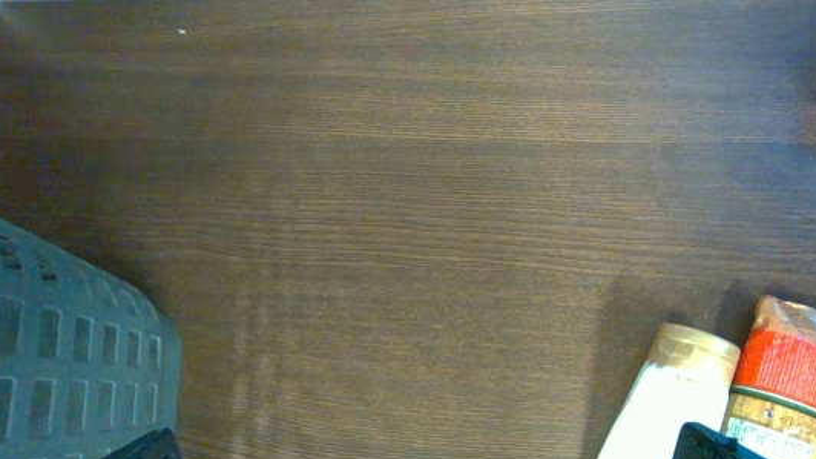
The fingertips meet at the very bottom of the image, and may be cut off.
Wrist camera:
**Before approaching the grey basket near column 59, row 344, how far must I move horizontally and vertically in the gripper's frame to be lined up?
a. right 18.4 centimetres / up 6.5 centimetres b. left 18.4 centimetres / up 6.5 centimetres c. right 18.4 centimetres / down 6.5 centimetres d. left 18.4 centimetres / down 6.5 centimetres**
d.

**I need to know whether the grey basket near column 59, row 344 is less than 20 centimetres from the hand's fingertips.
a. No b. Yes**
a.

